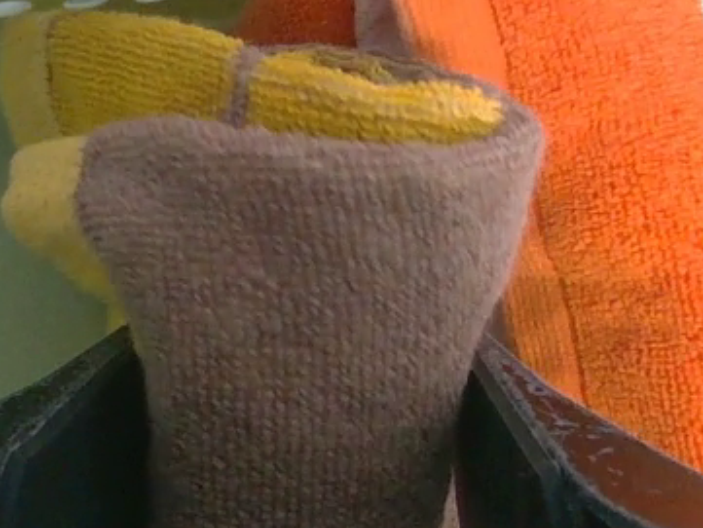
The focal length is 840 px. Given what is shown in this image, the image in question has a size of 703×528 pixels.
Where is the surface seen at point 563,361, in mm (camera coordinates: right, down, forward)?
(36, 16, 144)

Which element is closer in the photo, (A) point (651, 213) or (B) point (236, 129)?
(B) point (236, 129)

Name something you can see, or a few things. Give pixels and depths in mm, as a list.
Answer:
- rolled orange towel (637, 152): 138 mm

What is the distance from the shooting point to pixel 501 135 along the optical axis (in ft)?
0.35

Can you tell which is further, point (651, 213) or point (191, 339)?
point (651, 213)

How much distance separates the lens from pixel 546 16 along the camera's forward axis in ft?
0.44

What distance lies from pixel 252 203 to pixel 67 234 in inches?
1.04

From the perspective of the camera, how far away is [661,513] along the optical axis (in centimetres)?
6.8

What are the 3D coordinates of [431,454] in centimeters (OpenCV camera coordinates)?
(1.0, 2.5, 11.1)

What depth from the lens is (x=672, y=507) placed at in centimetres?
7.0

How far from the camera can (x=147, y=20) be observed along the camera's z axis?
0.12 m

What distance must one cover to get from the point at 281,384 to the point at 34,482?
0.03 meters

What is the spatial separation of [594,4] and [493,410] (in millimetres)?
71

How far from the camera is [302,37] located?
0.15m

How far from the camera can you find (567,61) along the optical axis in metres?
0.14

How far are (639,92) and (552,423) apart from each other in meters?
0.07

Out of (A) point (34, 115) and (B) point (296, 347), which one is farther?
(A) point (34, 115)

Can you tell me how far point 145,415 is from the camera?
0.414ft
